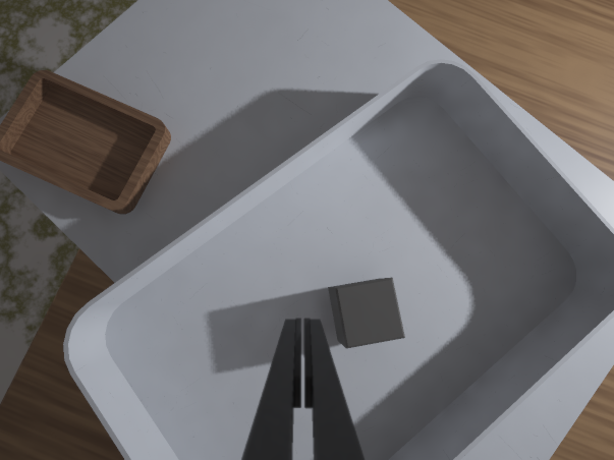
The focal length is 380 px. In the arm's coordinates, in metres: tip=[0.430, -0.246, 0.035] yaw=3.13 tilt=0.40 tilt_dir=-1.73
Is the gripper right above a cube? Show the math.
Cube: pixel (366, 312)
Where the gripper would land: (293, 313)
Offset right in the picture ~ 0.040 m
Offset up in the picture ~ 0.003 m
Picture right, in the arm's axes = (cos(yaw), sin(yaw)) = (cos(3.13), sin(3.13)) = (-1.000, 0.012)
Picture up, in the arm's axes = (-sin(yaw), cos(yaw)) = (-0.012, -1.000)
Move = offset right * picture right + offset up * picture up = 0.040 * (-1.000, 0.012) + 0.003 * (-0.012, -1.000) = (-0.040, -0.003) m
Goal = tip + move = (0.430, -0.246) + (-0.040, -0.003) = (0.390, -0.249) m
Length of the move = sqrt((-0.040)**2 + (-0.003)**2) = 0.040 m
Lined up (within 0.02 m)? 0.040 >= 0.02, so no
